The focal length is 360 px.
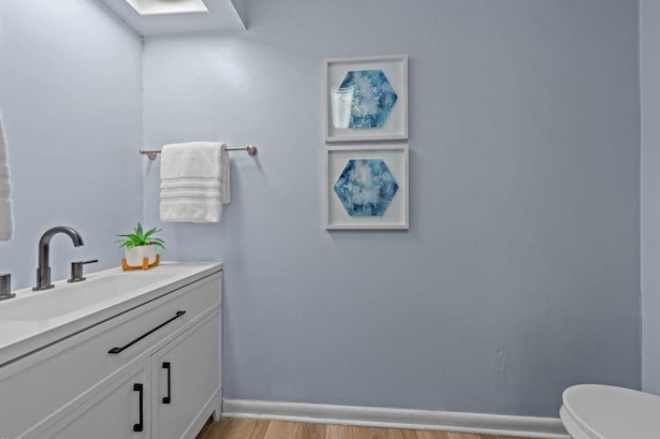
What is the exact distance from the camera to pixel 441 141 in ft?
5.62

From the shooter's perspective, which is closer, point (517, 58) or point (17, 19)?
point (17, 19)

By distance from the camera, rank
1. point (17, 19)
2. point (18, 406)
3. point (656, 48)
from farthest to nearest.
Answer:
point (656, 48)
point (17, 19)
point (18, 406)

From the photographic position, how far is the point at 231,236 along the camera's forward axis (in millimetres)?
1836

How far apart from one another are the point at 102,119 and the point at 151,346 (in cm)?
106

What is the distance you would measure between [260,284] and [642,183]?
1838 millimetres

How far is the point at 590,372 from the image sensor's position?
166cm

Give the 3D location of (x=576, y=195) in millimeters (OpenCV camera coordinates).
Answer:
(1136, -109, 1653)

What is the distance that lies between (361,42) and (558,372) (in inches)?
71.9

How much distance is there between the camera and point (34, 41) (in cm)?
131

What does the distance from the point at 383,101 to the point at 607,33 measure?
1054 millimetres

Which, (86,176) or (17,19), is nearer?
(17,19)

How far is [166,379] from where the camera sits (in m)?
1.30

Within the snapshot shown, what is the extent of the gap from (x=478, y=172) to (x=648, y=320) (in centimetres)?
99

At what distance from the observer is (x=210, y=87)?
1.85 metres

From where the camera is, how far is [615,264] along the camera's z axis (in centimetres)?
164

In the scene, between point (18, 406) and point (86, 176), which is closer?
point (18, 406)

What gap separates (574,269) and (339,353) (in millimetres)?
1172

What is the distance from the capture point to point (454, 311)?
1719mm

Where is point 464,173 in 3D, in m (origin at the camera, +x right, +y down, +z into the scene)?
(0.64, -0.22, 1.70)

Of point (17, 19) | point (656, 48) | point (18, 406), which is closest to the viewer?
point (18, 406)

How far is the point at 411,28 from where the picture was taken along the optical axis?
5.66 feet

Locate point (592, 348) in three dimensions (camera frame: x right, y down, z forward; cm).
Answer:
(121, 59, 166)
